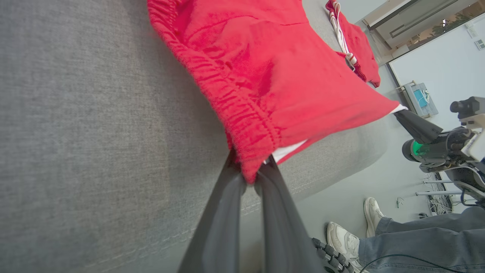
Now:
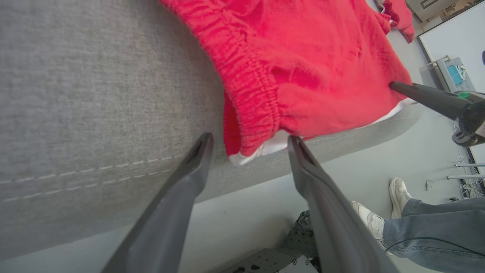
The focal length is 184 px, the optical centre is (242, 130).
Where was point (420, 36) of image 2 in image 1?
[390, 63]
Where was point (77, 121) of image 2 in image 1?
[153, 216]
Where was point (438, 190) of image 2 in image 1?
[408, 206]
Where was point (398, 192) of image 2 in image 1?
[372, 211]
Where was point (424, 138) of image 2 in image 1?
[394, 157]
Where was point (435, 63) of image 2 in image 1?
[403, 87]
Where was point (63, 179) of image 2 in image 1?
[143, 255]
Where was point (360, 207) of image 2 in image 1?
[338, 227]
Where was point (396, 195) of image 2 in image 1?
[370, 214]
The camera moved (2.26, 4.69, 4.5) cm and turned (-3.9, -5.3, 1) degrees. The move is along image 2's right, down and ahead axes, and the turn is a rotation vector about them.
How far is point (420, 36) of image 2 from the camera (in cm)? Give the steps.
In image 1: (390, 63)
Lens distortion: too large to triangulate
Depth by eye ≈ 253.9 cm
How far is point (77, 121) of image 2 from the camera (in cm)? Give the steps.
In image 1: (153, 216)
Lens distortion: too large to triangulate
Depth by eye ≈ 6.8 cm
